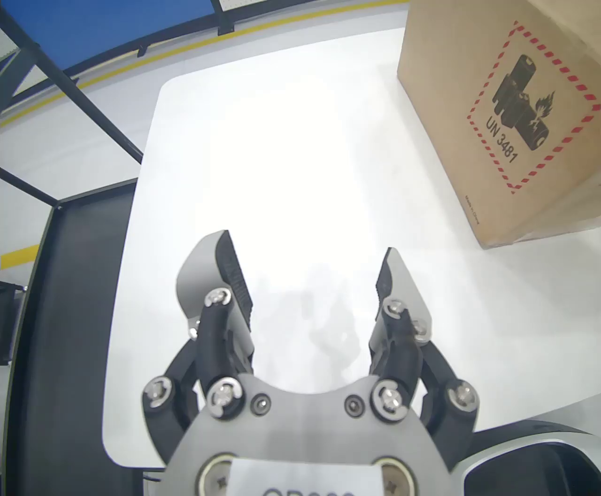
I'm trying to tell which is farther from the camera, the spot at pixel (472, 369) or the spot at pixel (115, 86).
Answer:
the spot at pixel (115, 86)
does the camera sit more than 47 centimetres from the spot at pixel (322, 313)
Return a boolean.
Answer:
false
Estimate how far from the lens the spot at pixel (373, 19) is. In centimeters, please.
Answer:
151.7 centimetres
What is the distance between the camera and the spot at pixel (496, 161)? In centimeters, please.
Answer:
18.3 centimetres
